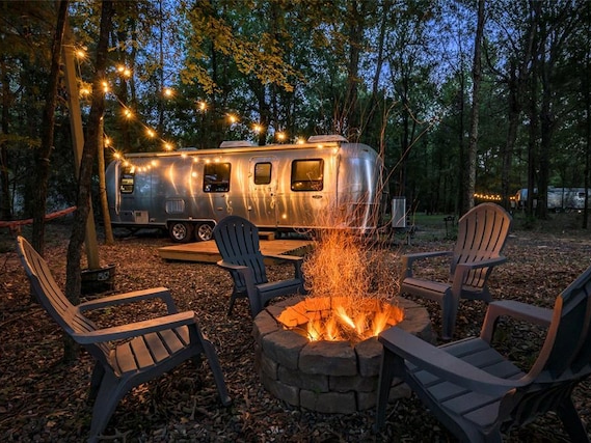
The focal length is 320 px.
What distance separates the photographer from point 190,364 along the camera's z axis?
241 cm

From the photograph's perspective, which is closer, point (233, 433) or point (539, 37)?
point (233, 433)

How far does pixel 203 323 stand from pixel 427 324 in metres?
2.16

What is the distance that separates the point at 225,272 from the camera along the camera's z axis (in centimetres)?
533

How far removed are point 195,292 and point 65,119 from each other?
11295mm

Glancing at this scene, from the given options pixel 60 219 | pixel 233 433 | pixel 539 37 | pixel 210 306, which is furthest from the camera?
pixel 60 219

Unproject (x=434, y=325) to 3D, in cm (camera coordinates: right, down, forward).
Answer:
(130, 97, 292)

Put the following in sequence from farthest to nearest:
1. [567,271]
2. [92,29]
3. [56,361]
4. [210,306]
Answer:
[92,29] → [567,271] → [210,306] → [56,361]

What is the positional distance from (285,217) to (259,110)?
9.36 meters

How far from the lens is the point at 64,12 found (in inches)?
113

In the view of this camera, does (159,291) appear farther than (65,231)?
No

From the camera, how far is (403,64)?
14.8m

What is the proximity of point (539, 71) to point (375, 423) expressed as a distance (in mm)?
15057

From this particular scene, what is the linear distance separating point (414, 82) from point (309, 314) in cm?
1593

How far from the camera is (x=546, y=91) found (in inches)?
459

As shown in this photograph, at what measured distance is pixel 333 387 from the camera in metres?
1.80

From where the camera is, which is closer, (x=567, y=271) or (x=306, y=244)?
(x=567, y=271)

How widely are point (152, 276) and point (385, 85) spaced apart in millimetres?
13791

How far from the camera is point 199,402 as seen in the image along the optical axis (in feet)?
6.50

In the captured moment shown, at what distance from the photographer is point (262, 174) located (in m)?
7.99

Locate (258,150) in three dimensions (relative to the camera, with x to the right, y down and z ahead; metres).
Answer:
(-0.94, -1.80, 8.16)

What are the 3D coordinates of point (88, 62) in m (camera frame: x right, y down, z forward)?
(-2.91, -2.25, 4.61)

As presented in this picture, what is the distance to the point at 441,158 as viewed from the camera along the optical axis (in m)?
25.5
